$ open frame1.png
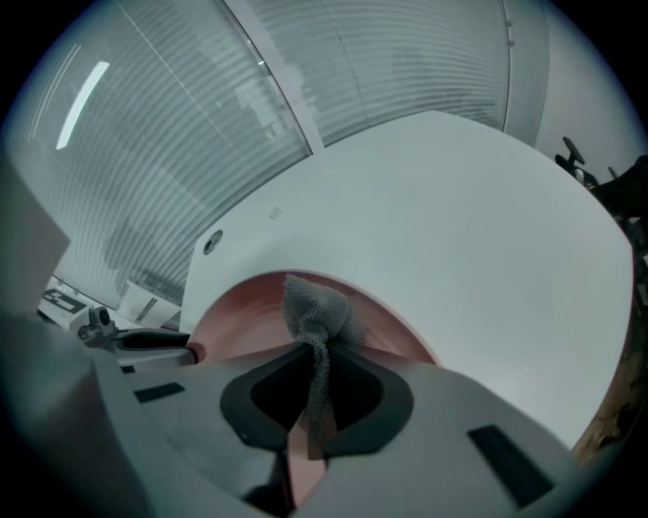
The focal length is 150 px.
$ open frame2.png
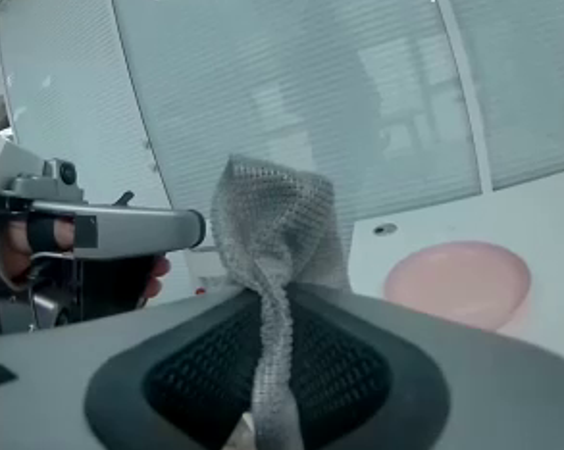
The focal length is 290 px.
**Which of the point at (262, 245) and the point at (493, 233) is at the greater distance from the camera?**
the point at (493, 233)

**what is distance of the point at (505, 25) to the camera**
52.8 cm

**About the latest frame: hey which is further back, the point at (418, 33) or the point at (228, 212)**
the point at (418, 33)

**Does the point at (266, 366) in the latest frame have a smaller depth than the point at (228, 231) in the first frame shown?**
yep

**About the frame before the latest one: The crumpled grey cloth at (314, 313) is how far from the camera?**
10.0 cm

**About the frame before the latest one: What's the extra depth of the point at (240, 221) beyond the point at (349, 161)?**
4.4 cm

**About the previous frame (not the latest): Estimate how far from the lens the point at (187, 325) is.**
20.3 cm

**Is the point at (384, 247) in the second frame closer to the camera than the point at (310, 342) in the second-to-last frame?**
nope

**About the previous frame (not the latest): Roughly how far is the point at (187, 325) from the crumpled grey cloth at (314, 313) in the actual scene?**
26.2 cm

